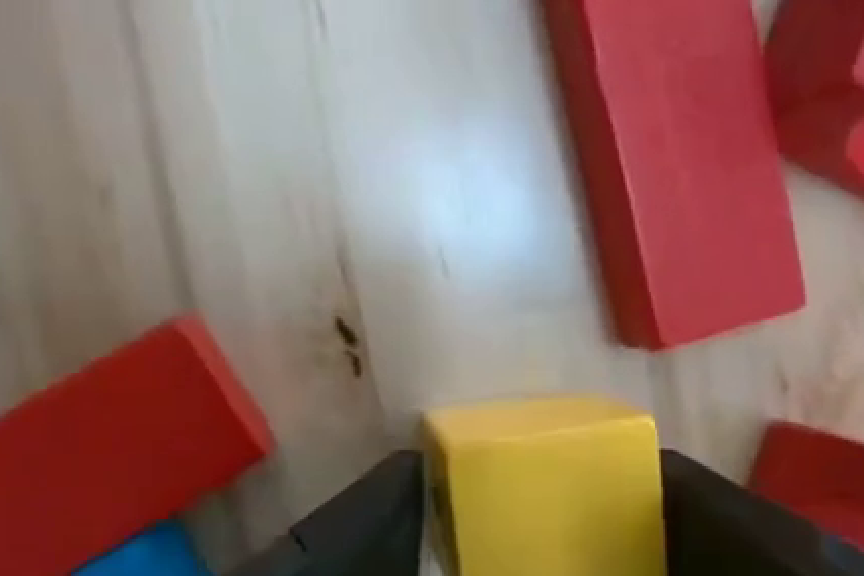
Getting the fingertips onto the blue block near (114, 574) requires moving 63 mm to the left, 6 mm down and 17 mm back.
You point straight at the flat red oblong block near (672, 151) after moving 22 mm to the right and 51 mm up.
Distance from the fingertips to the yellow oblong block near (546, 512): 22 mm.
The gripper's remaining advance to be level with the flat red oblong block near (672, 151) is 14 mm.
